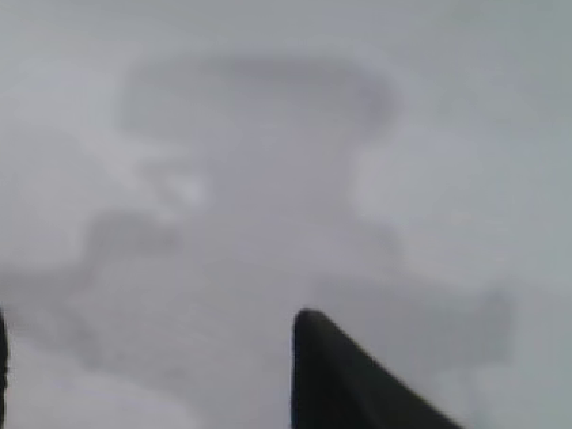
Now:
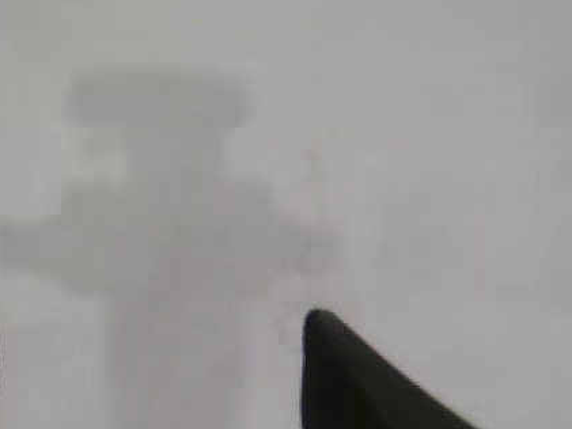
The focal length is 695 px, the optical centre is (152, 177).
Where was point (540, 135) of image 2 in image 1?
out of view
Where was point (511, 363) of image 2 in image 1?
out of view
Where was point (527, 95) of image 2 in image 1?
out of view
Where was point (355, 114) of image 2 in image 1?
out of view
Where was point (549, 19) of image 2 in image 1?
out of view
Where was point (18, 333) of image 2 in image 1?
out of view
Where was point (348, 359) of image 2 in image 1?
on the gripper
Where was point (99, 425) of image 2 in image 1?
out of view
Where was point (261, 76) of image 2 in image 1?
out of view
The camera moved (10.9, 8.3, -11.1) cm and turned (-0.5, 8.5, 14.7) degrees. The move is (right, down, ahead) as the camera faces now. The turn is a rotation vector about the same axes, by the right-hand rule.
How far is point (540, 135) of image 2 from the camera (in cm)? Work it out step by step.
Same point in image 1: out of view, so can't triangulate
Estimated depth ≈ 35.6 cm
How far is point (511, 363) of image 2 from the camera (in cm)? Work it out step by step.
Same point in image 1: out of view, so can't triangulate
Estimated depth ≈ 35.7 cm
